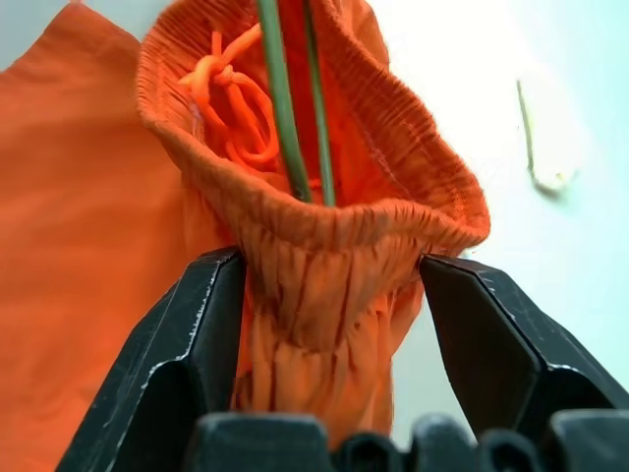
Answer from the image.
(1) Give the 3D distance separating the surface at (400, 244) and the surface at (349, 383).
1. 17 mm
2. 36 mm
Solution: 2
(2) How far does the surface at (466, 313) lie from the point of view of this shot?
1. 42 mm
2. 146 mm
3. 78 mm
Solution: 3
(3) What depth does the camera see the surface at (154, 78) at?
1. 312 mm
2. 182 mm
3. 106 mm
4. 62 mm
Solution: 3
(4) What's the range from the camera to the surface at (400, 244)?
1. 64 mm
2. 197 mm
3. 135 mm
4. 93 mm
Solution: 4
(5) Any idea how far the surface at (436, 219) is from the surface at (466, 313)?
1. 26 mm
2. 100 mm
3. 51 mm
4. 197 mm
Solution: 1
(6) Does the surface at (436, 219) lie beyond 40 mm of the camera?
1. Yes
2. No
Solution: 1
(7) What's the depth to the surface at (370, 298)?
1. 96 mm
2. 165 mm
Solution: 1
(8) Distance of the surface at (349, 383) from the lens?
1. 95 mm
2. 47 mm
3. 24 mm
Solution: 1
